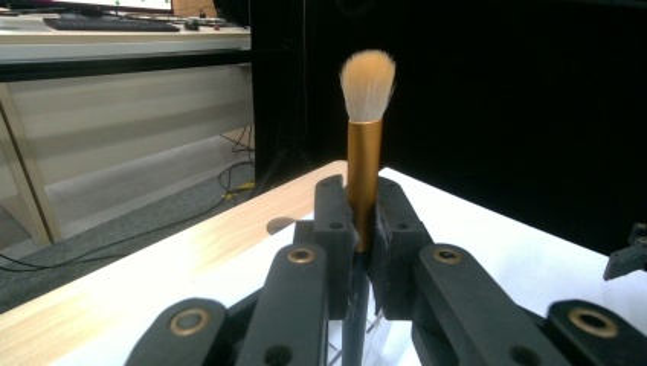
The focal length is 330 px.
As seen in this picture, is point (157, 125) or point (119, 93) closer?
point (119, 93)

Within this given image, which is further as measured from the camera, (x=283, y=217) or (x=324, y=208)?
(x=283, y=217)

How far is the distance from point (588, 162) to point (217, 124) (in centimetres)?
149.6

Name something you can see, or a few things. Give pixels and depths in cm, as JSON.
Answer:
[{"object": "makeup brush", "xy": [363, 145], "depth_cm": 8.5}]

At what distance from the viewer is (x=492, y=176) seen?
3.481 feet

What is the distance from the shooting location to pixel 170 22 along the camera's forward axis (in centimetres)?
143.9

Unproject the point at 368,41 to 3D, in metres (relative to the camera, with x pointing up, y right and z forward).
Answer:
(0.511, 0.161, 1.194)

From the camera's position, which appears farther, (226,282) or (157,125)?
(157,125)

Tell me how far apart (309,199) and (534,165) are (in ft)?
2.581

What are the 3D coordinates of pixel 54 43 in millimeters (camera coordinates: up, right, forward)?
(423, -816, 995)

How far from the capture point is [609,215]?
898 mm

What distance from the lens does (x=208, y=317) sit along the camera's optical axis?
2.19 inches

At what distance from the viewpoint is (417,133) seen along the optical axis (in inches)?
46.61

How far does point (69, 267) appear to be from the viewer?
119.9cm

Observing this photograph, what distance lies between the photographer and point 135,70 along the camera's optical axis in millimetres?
871

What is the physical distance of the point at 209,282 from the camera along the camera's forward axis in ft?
1.094

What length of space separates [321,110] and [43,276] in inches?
47.05

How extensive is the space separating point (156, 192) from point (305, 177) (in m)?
1.313
